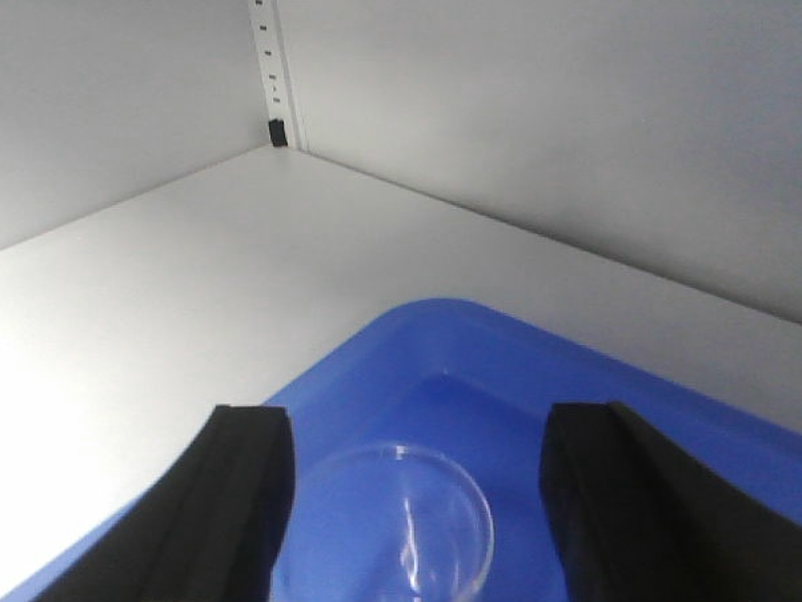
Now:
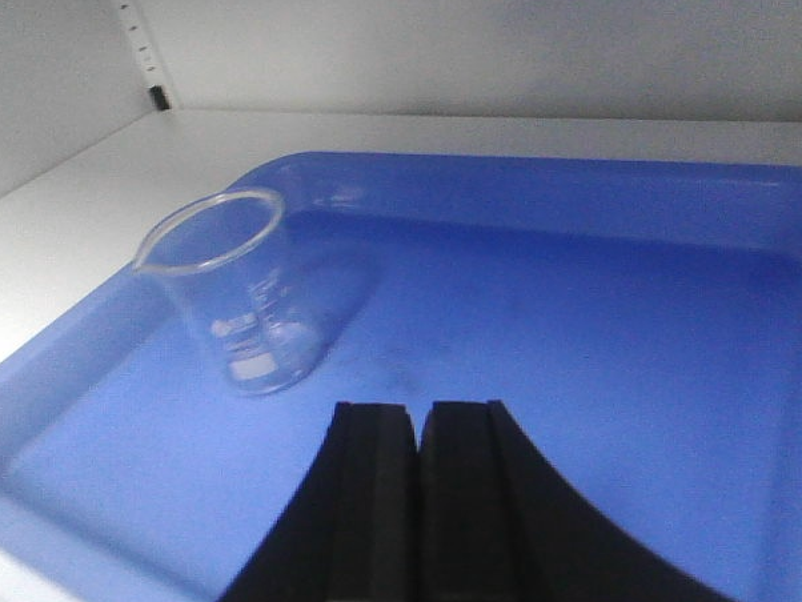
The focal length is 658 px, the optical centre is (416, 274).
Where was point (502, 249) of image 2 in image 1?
hidden
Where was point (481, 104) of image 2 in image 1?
[666, 260]
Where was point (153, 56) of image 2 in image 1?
[282, 87]
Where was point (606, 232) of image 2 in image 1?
out of view
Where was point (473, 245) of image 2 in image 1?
hidden
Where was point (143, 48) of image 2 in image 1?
[273, 76]
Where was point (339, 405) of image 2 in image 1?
on the gripper
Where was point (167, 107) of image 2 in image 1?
[284, 144]
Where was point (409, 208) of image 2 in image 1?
hidden
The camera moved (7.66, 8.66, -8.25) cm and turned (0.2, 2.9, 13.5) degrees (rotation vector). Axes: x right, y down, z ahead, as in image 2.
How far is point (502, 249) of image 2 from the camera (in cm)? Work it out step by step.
Same point in image 1: hidden, so can't triangulate
Estimated depth ≈ 34.2 cm
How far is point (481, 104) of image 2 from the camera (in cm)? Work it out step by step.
Same point in image 1: (666, 260)
Lens distortion: small
Without the rotation = (666, 260) rotated by (-0.2, -2.9, -13.5) degrees = (619, 209)
Disparity in x = 619 − 481 = 138 px
Pixels from centre = 619 − 416 = 203 px
Depth = (focal length × move right − pixels from centre × move ahead) / disparity = (658 × 7.66 − 203 × (-8.25)) / 138 = (5040.28 − (-1674.75)) / 138 = 6715.03 / 138 = 48.7 cm
